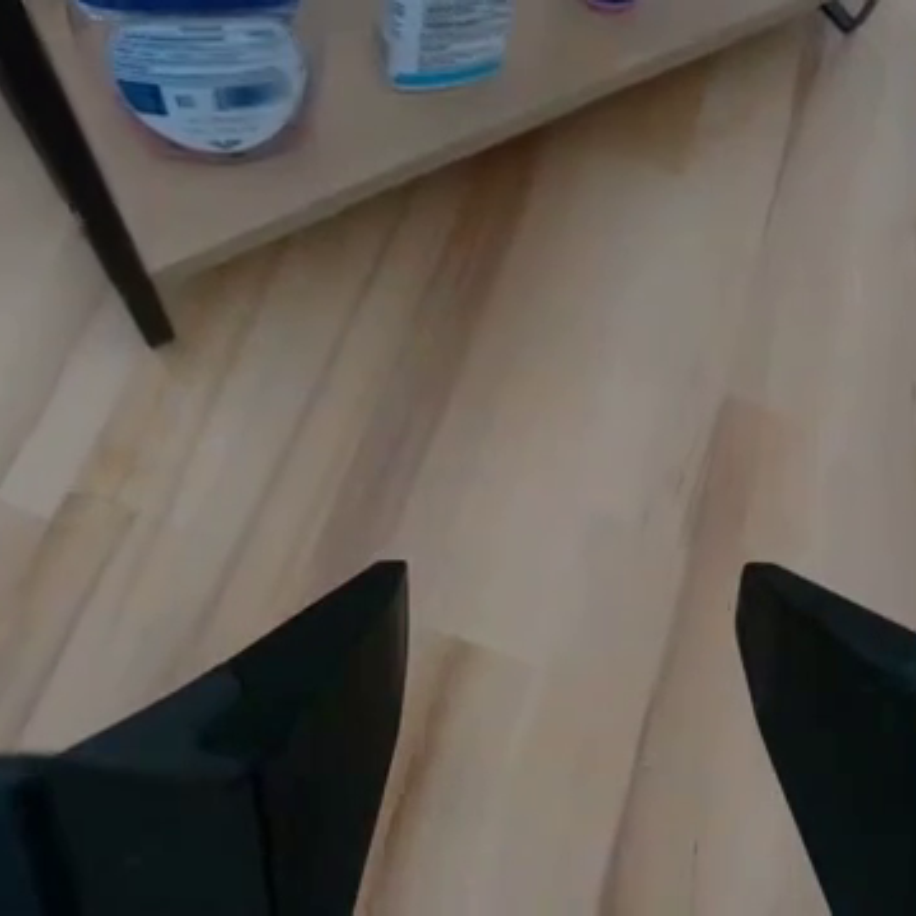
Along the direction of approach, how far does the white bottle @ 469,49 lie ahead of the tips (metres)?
0.254 m
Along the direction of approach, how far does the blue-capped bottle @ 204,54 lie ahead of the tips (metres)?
0.184 m
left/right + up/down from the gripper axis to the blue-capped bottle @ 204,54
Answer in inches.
left 4.2 in, then up 3.5 in
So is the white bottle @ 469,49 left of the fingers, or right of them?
left
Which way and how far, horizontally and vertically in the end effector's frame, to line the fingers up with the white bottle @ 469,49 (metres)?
left 0.027 m, then up 0.098 m
